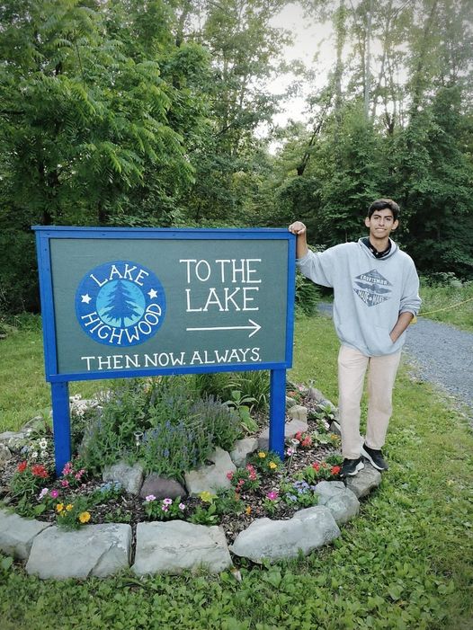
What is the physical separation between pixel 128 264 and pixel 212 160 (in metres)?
11.7

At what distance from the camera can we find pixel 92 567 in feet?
6.45

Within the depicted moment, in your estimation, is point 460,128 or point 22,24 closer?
point 22,24

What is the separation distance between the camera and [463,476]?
2.89m

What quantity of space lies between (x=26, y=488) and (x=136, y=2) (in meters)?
8.41

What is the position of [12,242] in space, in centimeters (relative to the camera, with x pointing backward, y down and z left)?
(-880, -161, 495)

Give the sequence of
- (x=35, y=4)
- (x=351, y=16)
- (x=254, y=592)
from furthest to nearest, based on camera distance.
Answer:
1. (x=351, y=16)
2. (x=35, y=4)
3. (x=254, y=592)

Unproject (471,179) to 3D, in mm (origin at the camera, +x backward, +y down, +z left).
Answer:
(-13672, -4649, -8052)

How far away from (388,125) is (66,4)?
1643cm

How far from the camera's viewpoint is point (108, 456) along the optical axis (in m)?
2.49

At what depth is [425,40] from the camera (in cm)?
271

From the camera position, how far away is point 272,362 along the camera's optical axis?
108 inches

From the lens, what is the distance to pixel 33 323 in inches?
316

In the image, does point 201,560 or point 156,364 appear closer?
point 201,560

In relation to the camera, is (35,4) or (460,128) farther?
(460,128)

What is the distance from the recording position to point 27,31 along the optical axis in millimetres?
4199

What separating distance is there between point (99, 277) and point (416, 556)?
2.36m

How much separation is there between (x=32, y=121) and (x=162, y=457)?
17.5 feet

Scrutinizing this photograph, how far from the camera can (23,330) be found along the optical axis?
299 inches

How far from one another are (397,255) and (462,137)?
15.7 metres

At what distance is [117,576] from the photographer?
6.43 ft

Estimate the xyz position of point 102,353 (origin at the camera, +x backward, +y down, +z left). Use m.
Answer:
(-2.48, 0.24, 0.83)

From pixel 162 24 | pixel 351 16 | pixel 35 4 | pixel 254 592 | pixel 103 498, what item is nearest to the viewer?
pixel 254 592
